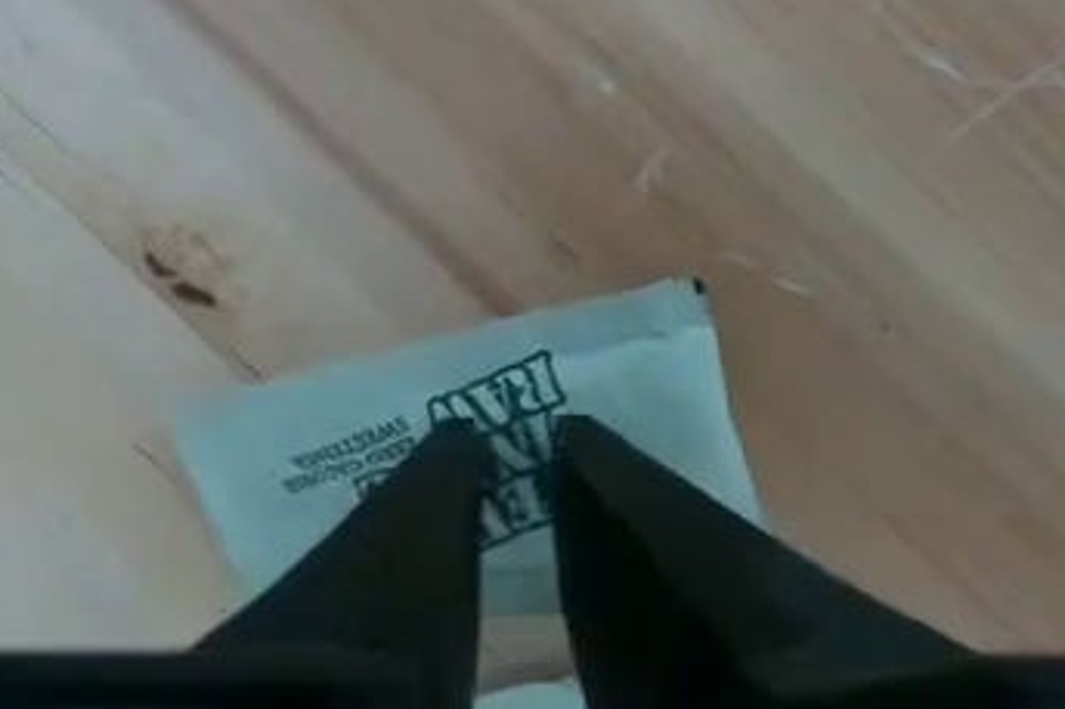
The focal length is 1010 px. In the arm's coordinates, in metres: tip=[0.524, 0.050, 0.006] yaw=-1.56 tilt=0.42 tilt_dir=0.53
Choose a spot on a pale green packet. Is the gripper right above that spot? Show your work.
Pale green packet: pixel (360, 450)
Where the gripper would land: (530, 458)
Error right in the picture ≈ -0.017 m
Error up in the picture ≈ 0.001 m
Picture right, in the arm's axes = (cos(yaw), sin(yaw)) = (cos(-1.56), sin(-1.56)) = (0.011, -1.000)
Picture up, in the arm's axes = (-sin(yaw), cos(yaw)) = (1.000, 0.011)
Move = error right × picture right + error up × picture up = -0.017 × (0.011, -1.000) + 0.001 × (1.000, 0.011) = (0.001, 0.017) m
Target = tip + move = (0.524, 0.050) + (0.001, 0.017) = (0.525, 0.067) m
Length of the move = √(0.001² + 0.017²) = 0.017 m
Lined up (within 0.02 m)? 0.017 < 0.02, so yes
